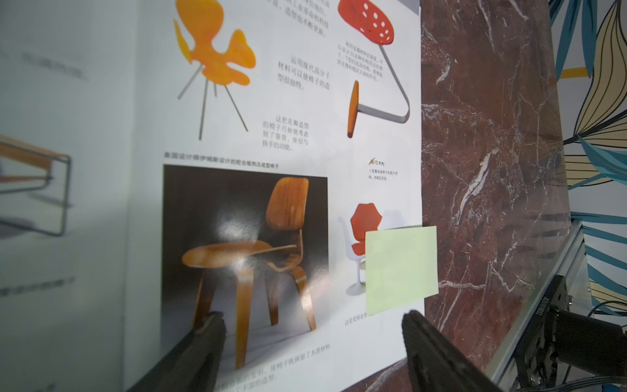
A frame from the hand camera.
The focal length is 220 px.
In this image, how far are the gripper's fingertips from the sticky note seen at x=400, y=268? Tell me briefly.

My estimate: 9.3 centimeters.

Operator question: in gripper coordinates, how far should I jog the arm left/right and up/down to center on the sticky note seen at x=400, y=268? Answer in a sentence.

Move 6.5 centimeters right and 3.0 centimeters down.

